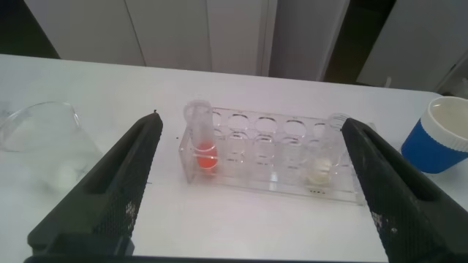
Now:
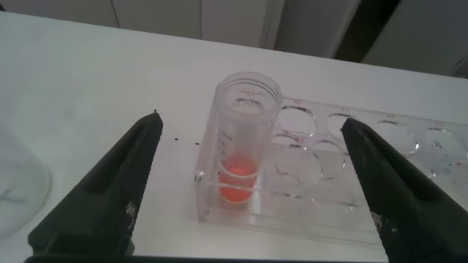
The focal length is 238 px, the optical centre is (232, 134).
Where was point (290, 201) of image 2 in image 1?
[243, 169]
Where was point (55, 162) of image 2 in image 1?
[107, 151]
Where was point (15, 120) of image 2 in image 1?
[83, 128]
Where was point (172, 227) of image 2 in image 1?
[173, 183]
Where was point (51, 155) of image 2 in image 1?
[105, 147]
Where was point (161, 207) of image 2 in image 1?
[167, 173]
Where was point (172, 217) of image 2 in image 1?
[173, 178]
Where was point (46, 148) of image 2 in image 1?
[101, 143]
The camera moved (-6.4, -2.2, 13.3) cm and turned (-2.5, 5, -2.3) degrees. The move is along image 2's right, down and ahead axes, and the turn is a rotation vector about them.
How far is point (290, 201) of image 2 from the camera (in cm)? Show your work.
Match in image 1: (243, 169)
Lens distortion: small
Without the rotation = (243, 169) rotated by (2.5, -5, 2.3) degrees = (221, 158)
Disparity in x = 221 − 290 = -69 px
Pixels from centre = 221 − 232 = -11 px
Depth = (focal length × move right − pixels from centre × move ahead) ÷ disparity = (238 × (-6.4) − (-11) × 13.3) ÷ (-69) = (-1523.2 − (-146.3)) ÷ (-69) = -1376.9 ÷ (-69) = 20.0 cm
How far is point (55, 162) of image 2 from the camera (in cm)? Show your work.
Match in image 1: (107, 151)
Lens distortion: small
Without the rotation = (107, 151) rotated by (2.5, -5, 2.3) degrees = (79, 135)
Disparity in y = 135 − 162 = -27 px
Pixels from centre = 135 − 134 = 1 px
Depth = (focal length × move down − pixels from centre × move ahead) ÷ disparity = (238 × (-2.2) − 1 × 13.3) ÷ (-27) = (-523.6 − 13.3) ÷ (-27) = -536.9 ÷ (-27) = 19.9 cm
